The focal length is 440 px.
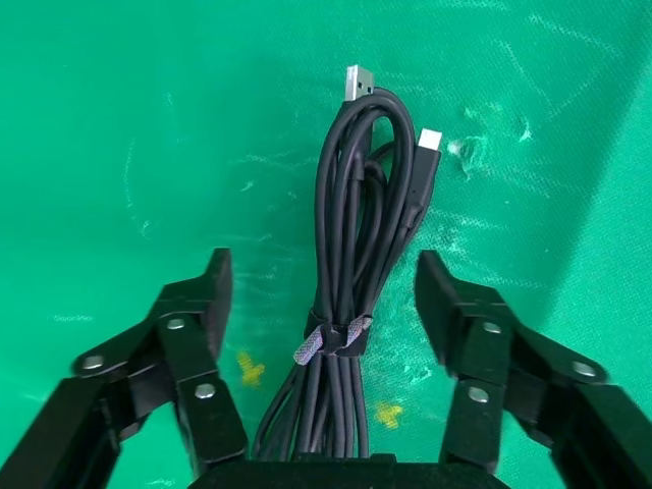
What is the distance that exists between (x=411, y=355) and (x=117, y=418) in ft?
0.414

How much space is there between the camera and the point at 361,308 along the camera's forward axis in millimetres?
171

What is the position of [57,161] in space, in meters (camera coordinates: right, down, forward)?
(-0.115, -0.036, 0.183)

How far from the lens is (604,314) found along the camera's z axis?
0.188m

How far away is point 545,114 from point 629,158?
3.7cm

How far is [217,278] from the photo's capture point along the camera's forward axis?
0.139m

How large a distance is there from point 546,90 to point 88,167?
0.189m

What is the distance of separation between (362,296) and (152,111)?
0.375ft

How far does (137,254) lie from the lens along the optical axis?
187mm

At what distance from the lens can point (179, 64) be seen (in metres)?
0.177

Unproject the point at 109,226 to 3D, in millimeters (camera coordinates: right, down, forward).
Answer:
(-94, -8, 186)

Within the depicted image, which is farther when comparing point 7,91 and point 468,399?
point 7,91

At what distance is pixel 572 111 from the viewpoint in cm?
17.9

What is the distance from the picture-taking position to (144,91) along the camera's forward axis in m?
0.179

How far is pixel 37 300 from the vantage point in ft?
0.624

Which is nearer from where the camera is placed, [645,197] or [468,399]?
[468,399]

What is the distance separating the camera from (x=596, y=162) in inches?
7.13

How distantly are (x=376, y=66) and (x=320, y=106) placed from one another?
0.088 ft

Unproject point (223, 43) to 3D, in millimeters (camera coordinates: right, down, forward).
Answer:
(-41, -81, 176)

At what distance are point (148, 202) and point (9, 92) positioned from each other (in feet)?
0.246
